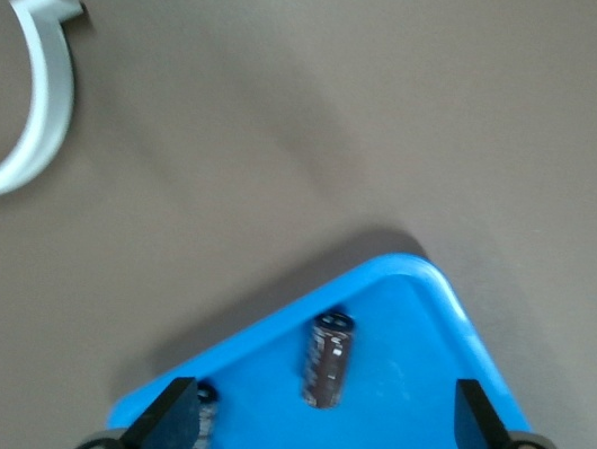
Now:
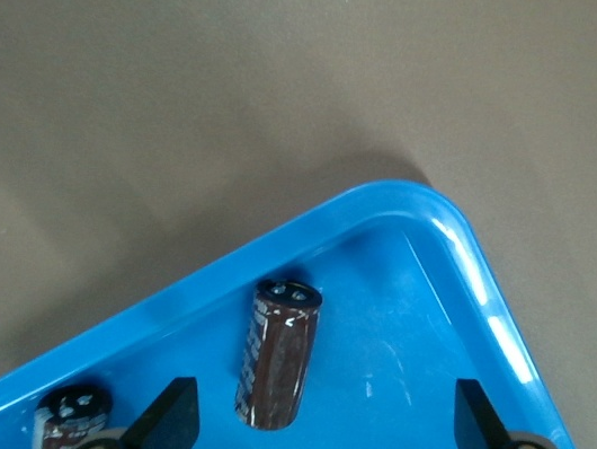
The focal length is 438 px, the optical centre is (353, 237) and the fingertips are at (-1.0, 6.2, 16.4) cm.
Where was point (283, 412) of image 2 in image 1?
[332, 397]
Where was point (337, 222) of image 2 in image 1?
[364, 279]
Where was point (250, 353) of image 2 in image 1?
[311, 360]
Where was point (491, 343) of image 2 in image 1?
[466, 353]
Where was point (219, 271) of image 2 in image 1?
[292, 311]
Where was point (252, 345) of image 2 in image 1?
[312, 355]
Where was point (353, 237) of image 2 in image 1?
[375, 286]
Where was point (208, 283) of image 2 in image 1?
[286, 319]
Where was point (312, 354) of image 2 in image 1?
[348, 360]
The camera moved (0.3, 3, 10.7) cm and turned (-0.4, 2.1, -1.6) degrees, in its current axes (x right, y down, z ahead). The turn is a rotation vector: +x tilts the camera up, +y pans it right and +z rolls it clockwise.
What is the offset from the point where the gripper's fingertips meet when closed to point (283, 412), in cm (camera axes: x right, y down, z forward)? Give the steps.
Same point in image 1: (332, 397)
Lens distortion: small, but there's too little parallax to triangulate reliably
Estimated depth ≈ 19.1 cm
Right of the camera = (x - centre x) × depth / focal length = (283 - 353) × 19.1 / 438 = -3.1 cm
Down from the camera = (y - centre y) × depth / focal length = (412 - 237) × 19.1 / 438 = 7.6 cm
Offset = (right, down, depth) - fingertips = (-3.1, 7.6, 19.1) - (-1.0, 6.2, 16.4) = (-2.1, 1.4, 2.7) cm
Between the fingers? no
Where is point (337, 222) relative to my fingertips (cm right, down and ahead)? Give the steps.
Same point in image 1: (364, 279)
Lens distortion: small
Without the rotation = (364, 279) rotated by (0.4, -2.1, 1.6) degrees = (347, 276)
Disparity in y = 276 - 222 = 54 px
Pixels from centre = 276 - 237 = 39 px
Depth = (focal length × move down - pixels from centre × move ahead) / disparity = (438 × 3 - 39 × 10.7) / 54 = (1314 - 417.3) / 54 = 896.7 / 54 = 16.6 cm
Right of the camera = (x - centre x) × depth / focal length = (337 - 353) × 16.6 / 438 = -0.6 cm
Down from the camera = (y - centre y) × depth / focal length = (222 - 237) × 16.6 / 438 = -0.6 cm
Offset = (right, down, depth) - fingertips = (-0.6, -0.6, 16.6) - (-1.0, 6.2, 16.4) = (0.4, -6.8, 0.2) cm
Between the fingers? no
